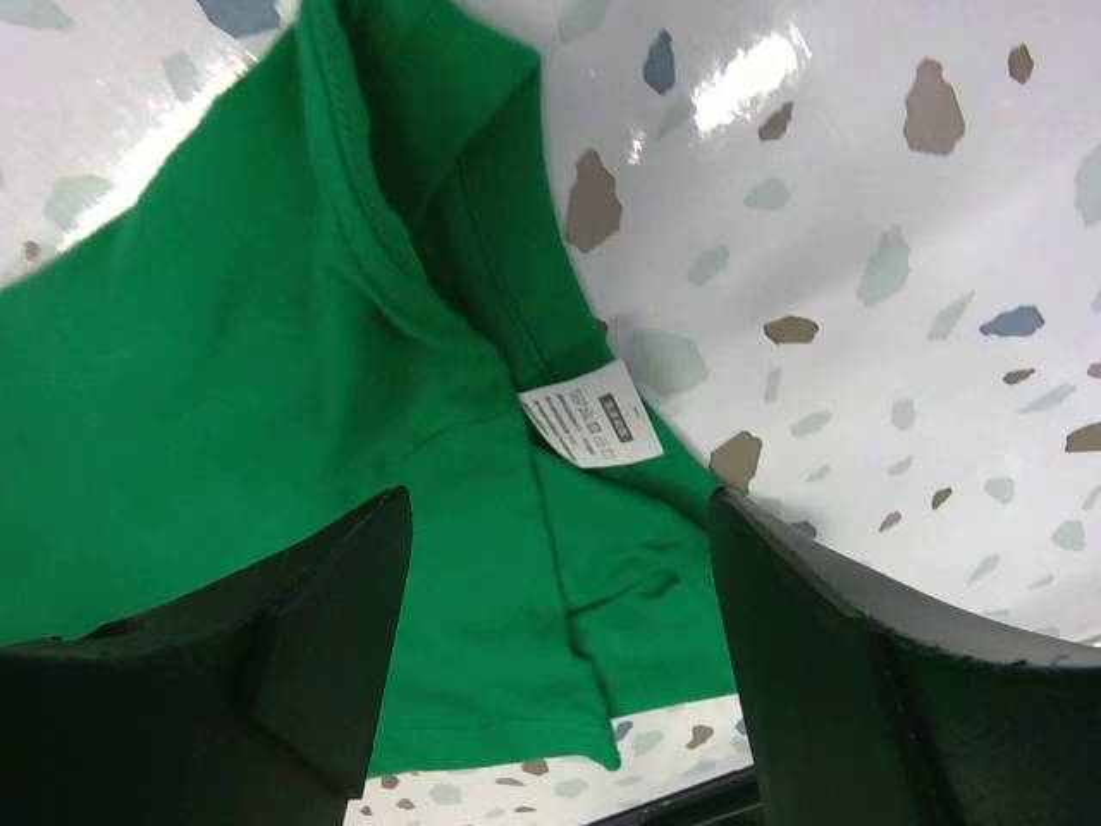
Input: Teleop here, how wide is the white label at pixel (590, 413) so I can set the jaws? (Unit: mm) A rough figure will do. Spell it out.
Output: Twenty-nine millimetres
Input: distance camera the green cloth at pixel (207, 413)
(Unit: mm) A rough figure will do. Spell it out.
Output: One hundred seventy-two millimetres
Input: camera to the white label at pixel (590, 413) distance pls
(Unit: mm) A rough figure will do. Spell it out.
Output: One hundred eighty-three millimetres
